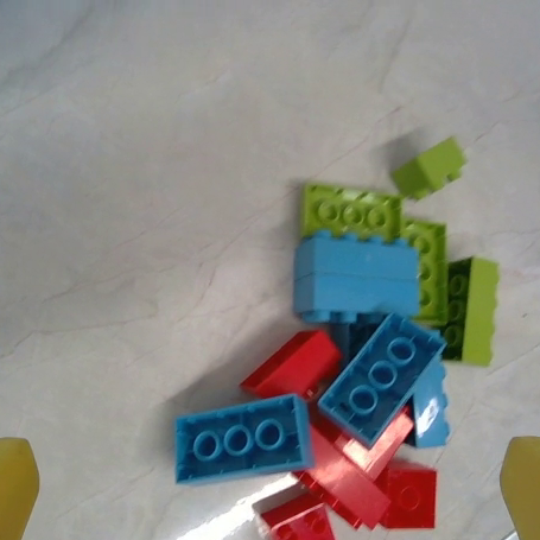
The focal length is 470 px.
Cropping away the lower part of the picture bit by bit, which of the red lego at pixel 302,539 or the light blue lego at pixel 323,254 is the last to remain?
The light blue lego
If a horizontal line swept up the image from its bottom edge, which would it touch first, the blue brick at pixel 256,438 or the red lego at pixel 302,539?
The red lego
